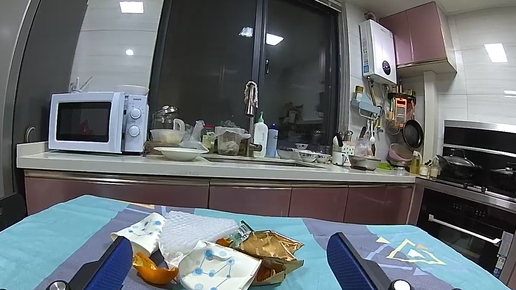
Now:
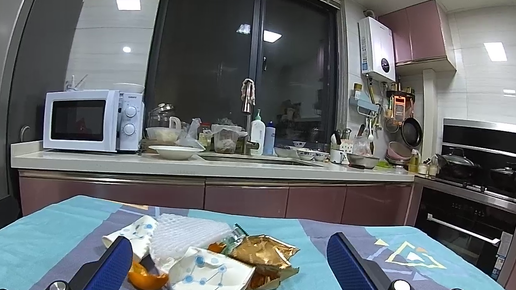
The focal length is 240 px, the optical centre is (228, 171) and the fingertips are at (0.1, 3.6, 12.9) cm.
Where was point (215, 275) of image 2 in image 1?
[224, 267]
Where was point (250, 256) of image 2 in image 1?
[257, 249]
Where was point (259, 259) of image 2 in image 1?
[266, 252]
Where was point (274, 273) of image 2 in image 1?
[280, 266]
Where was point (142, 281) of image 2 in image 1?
[152, 275]
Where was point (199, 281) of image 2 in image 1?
[209, 273]
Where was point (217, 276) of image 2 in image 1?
[225, 268]
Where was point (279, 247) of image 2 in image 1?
[284, 242]
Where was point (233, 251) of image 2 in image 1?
[240, 245]
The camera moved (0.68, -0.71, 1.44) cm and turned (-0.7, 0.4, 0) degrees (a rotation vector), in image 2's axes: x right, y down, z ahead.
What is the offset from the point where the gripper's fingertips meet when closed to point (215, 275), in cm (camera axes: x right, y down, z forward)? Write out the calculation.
In image 1: (224, 267)
Lens distortion: too large to triangulate
Depth by eye ~ 24.6 cm
Right of the camera ~ -1.4 cm
Down from the camera ~ 11.3 cm
Offset = (right, down, depth) - fingertips = (-1.4, 11.3, 24.6) - (0.1, 3.6, 12.9) = (-1.5, 7.7, 11.7) cm
If I closed now, would that point be between the fingertips? no
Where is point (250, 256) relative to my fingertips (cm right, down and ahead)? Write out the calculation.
In image 1: (257, 249)
Lens distortion: small
Without the rotation = (257, 249) rotated by (0.7, -0.4, 0) degrees = (255, 246)
Shift in y = 246 - 256 = -10 px
Pixels from centre = 246 - 171 = 75 px
Depth = (focal length * move down - pixels from centre * move ahead) / shift = (240 * (-0.71) - 75 * 1.44) / (-10) = (-170.4 - 108) / (-10) = -278.4 / (-10) = 27.8 cm
Right of the camera ~ 2.7 cm
Down from the camera ~ 10.3 cm
Offset = (right, down, depth) - fingertips = (2.7, 10.3, 27.8) - (0.1, 3.6, 12.9) = (2.6, 6.7, 14.9) cm
If I closed now, would that point be between the fingertips? no
